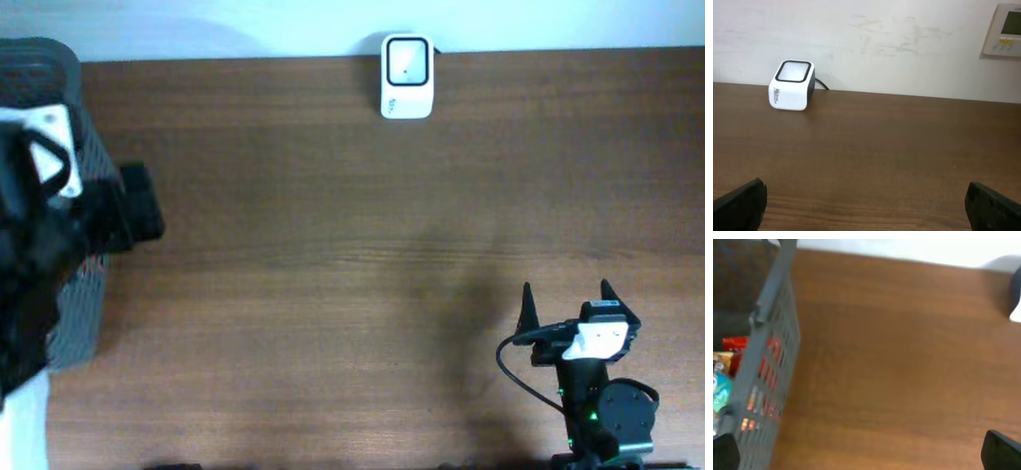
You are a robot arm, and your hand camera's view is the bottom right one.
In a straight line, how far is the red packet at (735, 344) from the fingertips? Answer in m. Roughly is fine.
0.44

